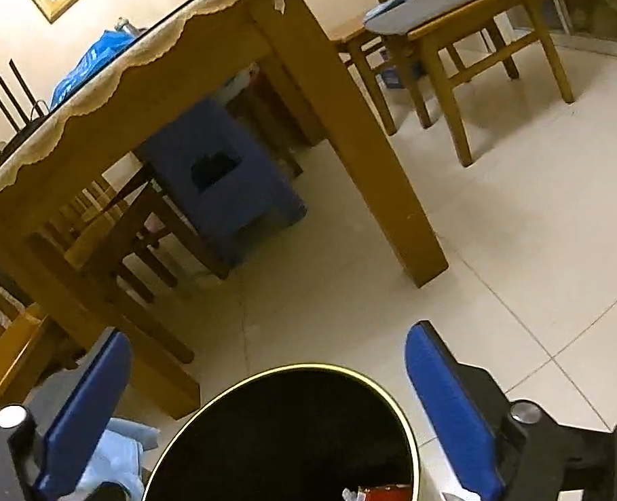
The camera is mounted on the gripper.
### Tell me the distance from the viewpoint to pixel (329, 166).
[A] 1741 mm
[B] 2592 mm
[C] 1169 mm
[A] 1741 mm

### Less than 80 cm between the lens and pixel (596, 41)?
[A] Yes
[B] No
[B] No

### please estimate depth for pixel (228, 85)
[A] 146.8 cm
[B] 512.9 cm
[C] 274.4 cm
[A] 146.8 cm

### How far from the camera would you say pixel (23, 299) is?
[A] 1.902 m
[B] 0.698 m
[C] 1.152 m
[C] 1.152 m

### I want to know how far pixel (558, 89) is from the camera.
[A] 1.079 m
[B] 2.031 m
[A] 1.079 m

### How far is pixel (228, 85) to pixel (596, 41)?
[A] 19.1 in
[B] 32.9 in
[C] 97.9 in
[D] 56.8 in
[D] 56.8 in

